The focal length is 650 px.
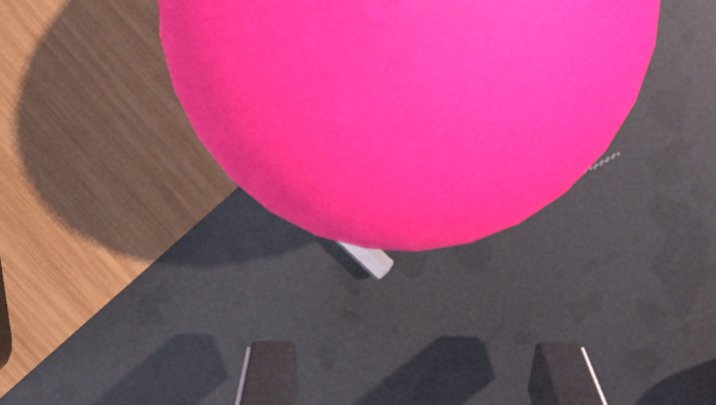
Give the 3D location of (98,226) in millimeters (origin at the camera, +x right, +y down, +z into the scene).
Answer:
(-57, 5, 143)

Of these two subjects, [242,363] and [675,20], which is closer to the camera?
[675,20]

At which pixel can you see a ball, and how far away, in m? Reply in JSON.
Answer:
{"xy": [407, 72], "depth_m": 0.062}

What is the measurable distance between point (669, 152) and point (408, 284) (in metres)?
0.058

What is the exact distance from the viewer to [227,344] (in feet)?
0.482

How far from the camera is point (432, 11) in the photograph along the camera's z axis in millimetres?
60

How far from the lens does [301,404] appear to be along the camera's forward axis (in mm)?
148

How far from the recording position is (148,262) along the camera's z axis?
14.4cm

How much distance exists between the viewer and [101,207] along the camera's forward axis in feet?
0.467

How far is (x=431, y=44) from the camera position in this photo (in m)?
0.061

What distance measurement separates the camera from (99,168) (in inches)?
5.52

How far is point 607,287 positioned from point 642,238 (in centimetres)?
1.2

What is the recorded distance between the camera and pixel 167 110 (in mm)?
135

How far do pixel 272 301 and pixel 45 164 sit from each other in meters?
0.057

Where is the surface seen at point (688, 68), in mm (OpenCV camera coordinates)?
(61, -25, 121)
